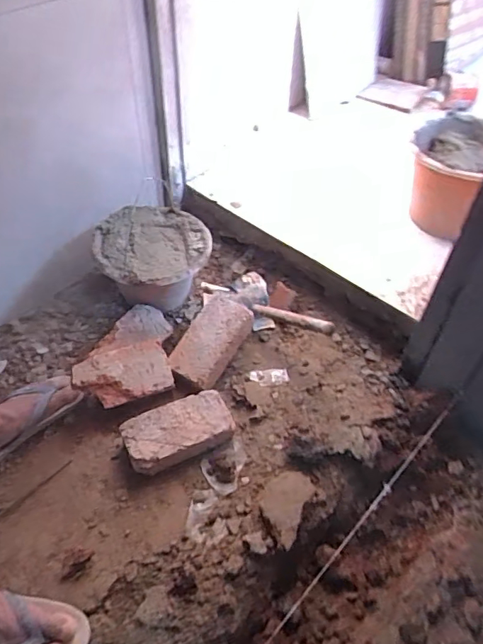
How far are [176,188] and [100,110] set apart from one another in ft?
1.024

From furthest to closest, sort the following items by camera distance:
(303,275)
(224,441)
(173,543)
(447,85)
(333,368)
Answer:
(447,85), (303,275), (333,368), (224,441), (173,543)

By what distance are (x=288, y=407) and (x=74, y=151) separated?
2.319 ft

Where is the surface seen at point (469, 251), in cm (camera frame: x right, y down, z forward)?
(34.1, -10.6, 76.1)

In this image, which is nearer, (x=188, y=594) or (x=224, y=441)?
(x=188, y=594)

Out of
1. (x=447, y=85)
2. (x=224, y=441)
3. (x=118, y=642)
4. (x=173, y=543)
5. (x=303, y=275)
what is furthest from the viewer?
(x=447, y=85)

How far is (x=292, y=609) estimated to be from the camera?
805 millimetres

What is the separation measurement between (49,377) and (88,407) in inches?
4.57

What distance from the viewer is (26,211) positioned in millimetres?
1073

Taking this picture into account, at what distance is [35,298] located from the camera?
1.251 metres

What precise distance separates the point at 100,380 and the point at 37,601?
0.373 meters

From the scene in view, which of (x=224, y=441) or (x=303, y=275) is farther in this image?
(x=303, y=275)

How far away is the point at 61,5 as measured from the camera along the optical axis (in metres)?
0.915

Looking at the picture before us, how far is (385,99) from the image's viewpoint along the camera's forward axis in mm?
1679

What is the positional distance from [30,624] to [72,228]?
0.805m

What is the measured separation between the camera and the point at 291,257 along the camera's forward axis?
121.8 cm

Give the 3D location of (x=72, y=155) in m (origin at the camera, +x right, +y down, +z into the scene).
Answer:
(-0.364, -0.358, 1.094)

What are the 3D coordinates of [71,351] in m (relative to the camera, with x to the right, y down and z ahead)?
(-0.376, 0.066, 1.123)

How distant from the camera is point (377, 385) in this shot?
1050 mm

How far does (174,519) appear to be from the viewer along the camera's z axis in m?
0.856

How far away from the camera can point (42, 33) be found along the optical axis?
36.21 inches

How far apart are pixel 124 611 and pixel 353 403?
1.805 ft
